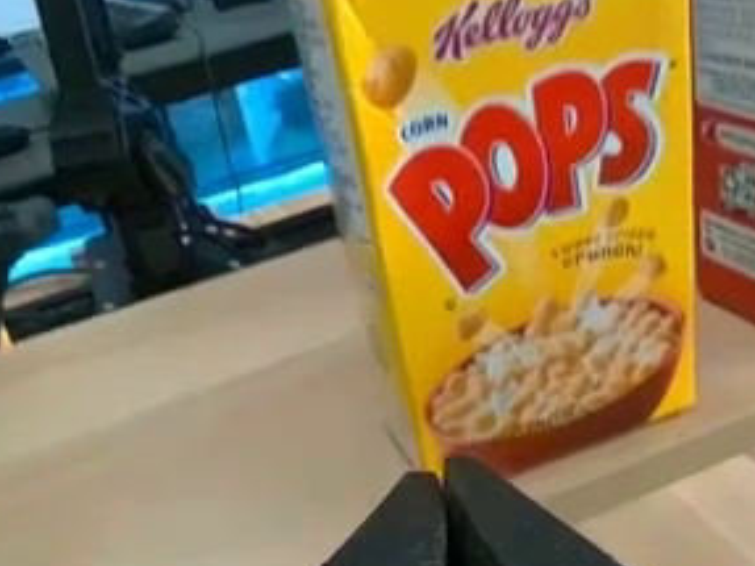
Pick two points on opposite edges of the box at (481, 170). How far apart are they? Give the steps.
Actual size ≈ 7.7 cm
Endpoints: (333, 174), (688, 165)
Apparent size = sqrt((688 - 333)^2 + (174 - 165)^2) = 355 px
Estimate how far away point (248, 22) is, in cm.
118.3
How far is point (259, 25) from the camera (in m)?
1.148
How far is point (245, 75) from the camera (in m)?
1.082
